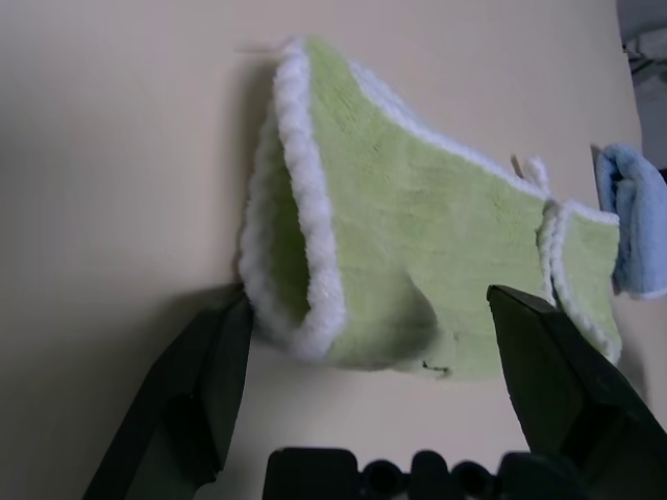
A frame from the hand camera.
### Which is the closer of the two, the point at <211, 452> or the point at <346, 310>? Tell me briefly.
Closer: the point at <211, 452>

### nearer the camera? the point at <519, 93> or the point at <445, 249>
Answer in a sentence.
That's the point at <445, 249>.

### If you stretched a string from the point at <154, 109> straight to the point at <211, 452>, how long would it be? Tell me briefly.
~9.9 cm

### Determine the distance from the point at <519, 93> to the point at <346, 310>. Tell me briefly.
Estimated: 31.8 cm.

### Please report the distance between the lens and the point at <106, 467>. Tell me briefly.
Somewhere near 6.1 cm.

### How far would I have to move to get from the point at <445, 249> to the point at <574, 66> in a straight line? Tell me briefly.
~43.4 cm

### Tell me how far into the scene the point at <154, 109> sits, measured from the camera. Answer in a sentence.
I'd estimate 12.5 cm.

### If I'm looking through this camera, how far away is the point at <574, 66>? Tell me briefly.
Somewhere near 47.8 cm.

